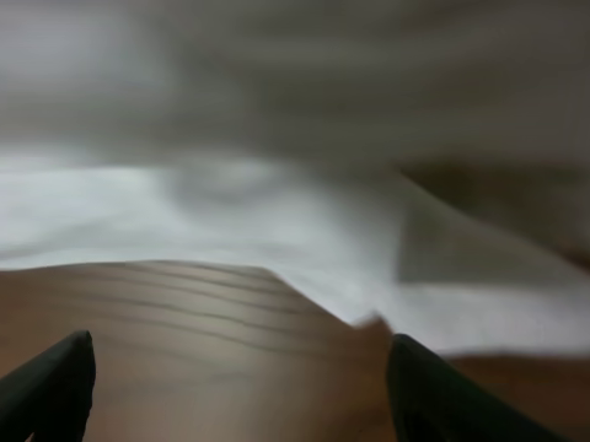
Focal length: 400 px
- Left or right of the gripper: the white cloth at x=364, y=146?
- right
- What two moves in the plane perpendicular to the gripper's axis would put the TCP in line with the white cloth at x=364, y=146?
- right: 1.5in / up: 1.6in
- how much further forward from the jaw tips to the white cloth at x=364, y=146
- 2.0in
